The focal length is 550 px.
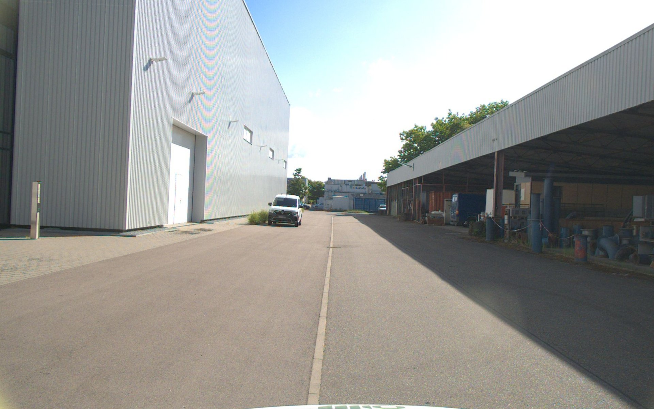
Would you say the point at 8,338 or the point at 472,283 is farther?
the point at 472,283

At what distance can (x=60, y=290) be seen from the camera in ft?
26.3

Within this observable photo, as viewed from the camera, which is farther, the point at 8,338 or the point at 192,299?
the point at 192,299

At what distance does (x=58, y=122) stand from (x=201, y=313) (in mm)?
13920

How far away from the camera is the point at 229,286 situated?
30.6ft

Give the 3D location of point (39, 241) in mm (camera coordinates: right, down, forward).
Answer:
(-8124, 1054, 15225)

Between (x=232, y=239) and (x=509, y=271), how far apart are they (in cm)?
1063

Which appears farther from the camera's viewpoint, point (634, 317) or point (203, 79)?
point (203, 79)

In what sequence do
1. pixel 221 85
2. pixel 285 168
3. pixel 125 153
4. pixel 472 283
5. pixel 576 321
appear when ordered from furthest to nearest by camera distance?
pixel 285 168 > pixel 221 85 > pixel 125 153 > pixel 472 283 > pixel 576 321

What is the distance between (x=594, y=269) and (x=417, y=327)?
8.74 m

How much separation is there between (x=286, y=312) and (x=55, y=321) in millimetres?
2816

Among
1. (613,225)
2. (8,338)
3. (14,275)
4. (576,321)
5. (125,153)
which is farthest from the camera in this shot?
(613,225)

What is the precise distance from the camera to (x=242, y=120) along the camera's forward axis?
39.8 m

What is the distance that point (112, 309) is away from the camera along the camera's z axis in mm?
7020

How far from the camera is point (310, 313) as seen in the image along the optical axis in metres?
7.55

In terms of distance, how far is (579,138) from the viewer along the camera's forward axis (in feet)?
97.5

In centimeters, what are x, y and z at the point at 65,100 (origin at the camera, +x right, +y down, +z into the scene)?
(-880, -318, 1817)

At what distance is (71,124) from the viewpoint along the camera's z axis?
1830 centimetres

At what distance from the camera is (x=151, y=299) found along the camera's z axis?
786cm

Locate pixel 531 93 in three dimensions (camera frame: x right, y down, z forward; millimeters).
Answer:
(7674, -3965, 21189)

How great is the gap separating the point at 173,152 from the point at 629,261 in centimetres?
1896

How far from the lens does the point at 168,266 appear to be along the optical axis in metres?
11.4

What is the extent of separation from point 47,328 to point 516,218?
2169cm
